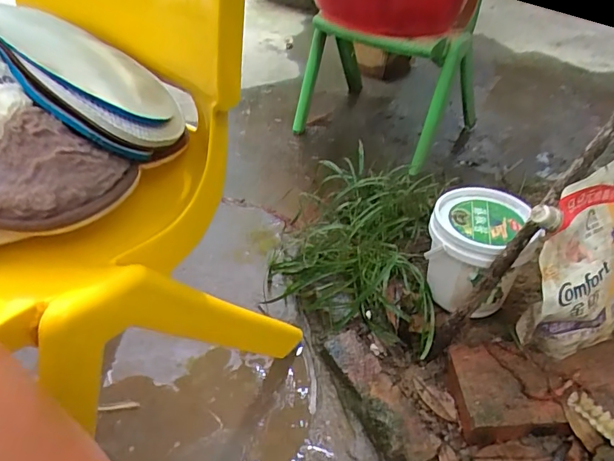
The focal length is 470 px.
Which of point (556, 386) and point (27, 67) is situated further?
point (556, 386)

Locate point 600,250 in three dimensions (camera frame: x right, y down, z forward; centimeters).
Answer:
(31.0, 2.1, 49.5)

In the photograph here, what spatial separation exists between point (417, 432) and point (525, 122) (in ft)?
2.63

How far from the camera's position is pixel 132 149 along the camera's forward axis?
1.156ft

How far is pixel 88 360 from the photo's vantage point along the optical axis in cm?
33.8

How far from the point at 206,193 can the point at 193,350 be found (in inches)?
12.75

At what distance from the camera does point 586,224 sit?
48.2 cm

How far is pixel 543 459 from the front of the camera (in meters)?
0.51

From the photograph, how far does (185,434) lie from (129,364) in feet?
0.51

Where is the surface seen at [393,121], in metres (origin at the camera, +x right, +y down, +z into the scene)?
(0.197, -0.250, 1.082)

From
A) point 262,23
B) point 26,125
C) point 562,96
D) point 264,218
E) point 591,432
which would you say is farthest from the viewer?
point 262,23

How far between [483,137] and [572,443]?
0.72 m

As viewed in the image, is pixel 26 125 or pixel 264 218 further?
pixel 264 218

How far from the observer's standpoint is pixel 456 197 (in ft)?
1.98

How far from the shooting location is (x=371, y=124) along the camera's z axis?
1.19 metres

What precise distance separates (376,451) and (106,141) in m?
0.42

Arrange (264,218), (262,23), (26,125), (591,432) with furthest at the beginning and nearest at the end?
(262,23)
(264,218)
(591,432)
(26,125)

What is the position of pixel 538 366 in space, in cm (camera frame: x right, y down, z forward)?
(27.3, 16.0, 55.6)

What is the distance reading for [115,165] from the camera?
34.8 cm

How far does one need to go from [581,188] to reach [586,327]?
175 mm

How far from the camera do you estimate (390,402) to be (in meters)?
0.55

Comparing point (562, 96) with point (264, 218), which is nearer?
point (264, 218)

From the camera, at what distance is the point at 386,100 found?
1.15m
